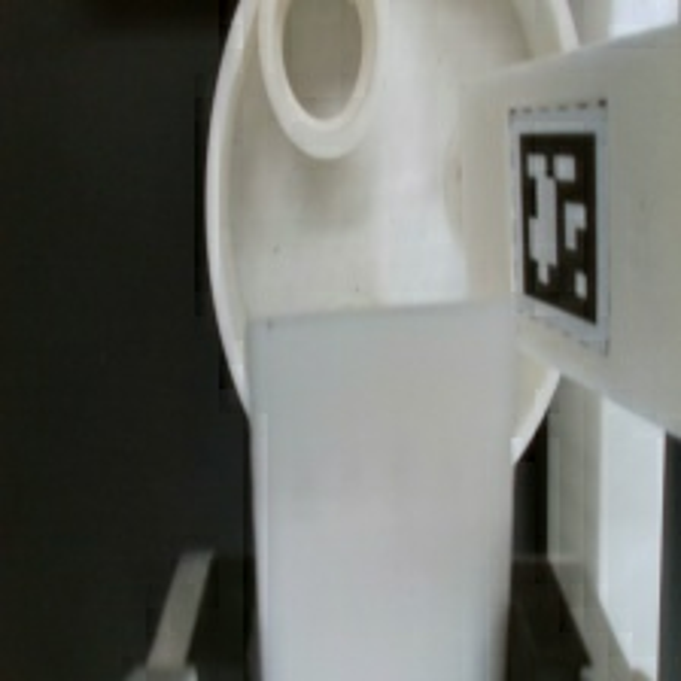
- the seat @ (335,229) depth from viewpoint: 15.4 cm
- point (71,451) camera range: 15.2 cm
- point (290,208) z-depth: 15.1 cm
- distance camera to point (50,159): 14.3 cm
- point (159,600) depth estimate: 16.0 cm
